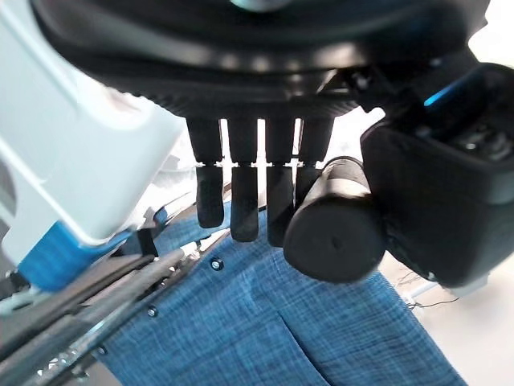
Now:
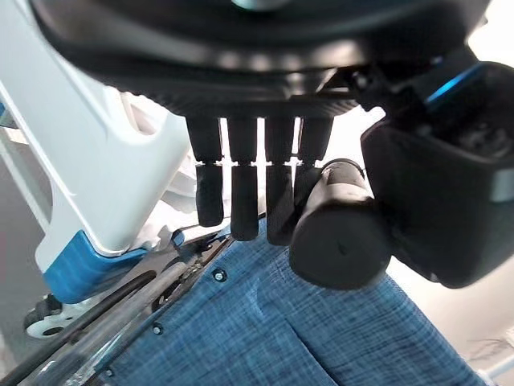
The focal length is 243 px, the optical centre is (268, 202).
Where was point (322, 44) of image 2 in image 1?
on the gripper
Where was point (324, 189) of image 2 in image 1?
on the gripper
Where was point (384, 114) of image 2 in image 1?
on the gripper
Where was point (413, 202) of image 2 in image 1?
on the gripper
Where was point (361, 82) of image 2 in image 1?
on the gripper
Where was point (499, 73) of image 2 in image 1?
on the gripper
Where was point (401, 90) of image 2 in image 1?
on the gripper
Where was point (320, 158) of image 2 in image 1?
on the gripper
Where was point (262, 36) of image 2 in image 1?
on the gripper
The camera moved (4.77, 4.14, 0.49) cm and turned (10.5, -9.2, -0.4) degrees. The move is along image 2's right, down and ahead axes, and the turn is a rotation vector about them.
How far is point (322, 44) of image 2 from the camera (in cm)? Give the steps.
Same point in image 1: it moves with the camera, so can't triangulate
Depth ~ 4.9 cm
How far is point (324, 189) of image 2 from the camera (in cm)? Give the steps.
Same point in image 1: it moves with the camera, so can't triangulate
Depth ~ 8.7 cm
